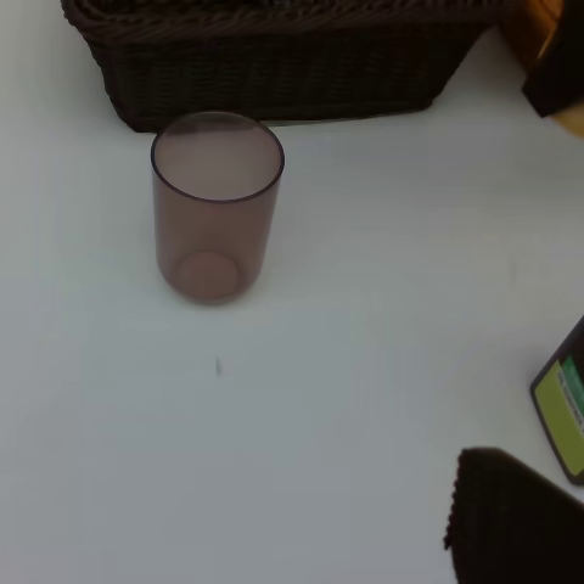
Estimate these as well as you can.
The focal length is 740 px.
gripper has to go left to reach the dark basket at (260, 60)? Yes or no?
no

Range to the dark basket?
roughly 47.4 cm

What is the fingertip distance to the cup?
roughly 29.4 cm

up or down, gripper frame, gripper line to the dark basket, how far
2.9 cm up

